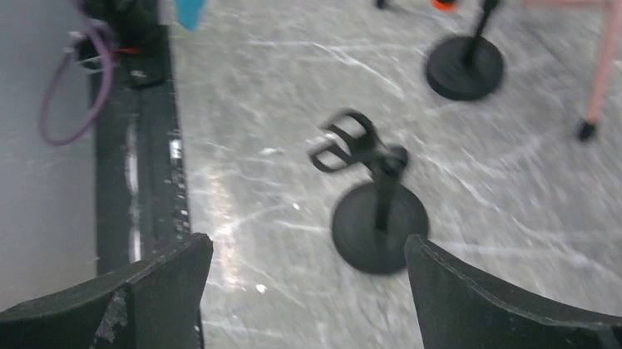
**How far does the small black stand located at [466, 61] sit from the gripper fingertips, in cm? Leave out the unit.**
44.3

